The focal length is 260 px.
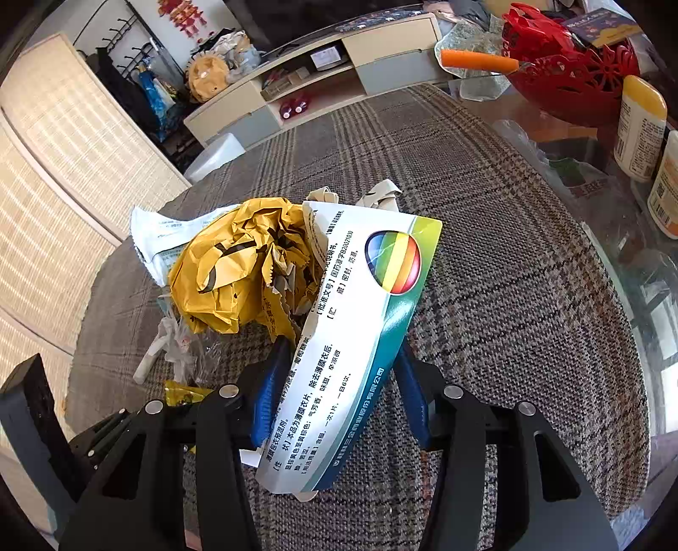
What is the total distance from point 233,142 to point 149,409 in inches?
56.42

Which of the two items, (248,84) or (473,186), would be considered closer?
(473,186)

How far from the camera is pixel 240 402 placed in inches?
2.82

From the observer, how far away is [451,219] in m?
0.167

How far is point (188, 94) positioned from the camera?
4.142ft

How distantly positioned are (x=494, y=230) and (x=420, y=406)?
0.132m

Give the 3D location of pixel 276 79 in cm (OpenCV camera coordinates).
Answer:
(-33.7, -107.7, 108.1)

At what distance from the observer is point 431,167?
202 mm

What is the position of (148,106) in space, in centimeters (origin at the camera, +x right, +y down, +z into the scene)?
(-139.4, -126.8, 120.5)

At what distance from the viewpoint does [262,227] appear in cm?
12.3

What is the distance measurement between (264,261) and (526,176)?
0.659ft

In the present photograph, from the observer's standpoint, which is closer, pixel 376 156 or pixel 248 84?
pixel 376 156

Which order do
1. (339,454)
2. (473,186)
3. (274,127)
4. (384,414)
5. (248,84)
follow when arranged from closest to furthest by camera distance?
(339,454), (384,414), (473,186), (248,84), (274,127)

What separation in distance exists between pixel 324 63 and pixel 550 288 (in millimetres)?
1410

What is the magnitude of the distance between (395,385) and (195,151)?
2016 millimetres

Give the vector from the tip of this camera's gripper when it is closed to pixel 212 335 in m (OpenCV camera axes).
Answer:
(-0.111, 0.012, 0.074)

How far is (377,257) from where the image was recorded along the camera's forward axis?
9.5 centimetres

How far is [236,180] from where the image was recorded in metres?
0.350

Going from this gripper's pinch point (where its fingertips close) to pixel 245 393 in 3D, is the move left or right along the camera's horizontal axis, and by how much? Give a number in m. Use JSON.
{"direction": "left", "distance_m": 0.032}

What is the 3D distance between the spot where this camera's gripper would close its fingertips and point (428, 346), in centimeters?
4.8

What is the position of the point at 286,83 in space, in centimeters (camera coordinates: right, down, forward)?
(-28.6, -106.1, 110.7)

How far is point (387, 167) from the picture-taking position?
22.4 cm

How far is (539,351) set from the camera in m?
0.103

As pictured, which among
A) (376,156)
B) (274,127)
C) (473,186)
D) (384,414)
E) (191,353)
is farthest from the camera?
(274,127)

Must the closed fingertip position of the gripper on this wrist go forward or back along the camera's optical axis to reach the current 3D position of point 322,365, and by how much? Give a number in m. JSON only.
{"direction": "back", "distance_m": 0.040}

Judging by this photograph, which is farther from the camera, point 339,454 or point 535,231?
point 535,231

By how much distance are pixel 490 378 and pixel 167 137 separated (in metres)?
2.182
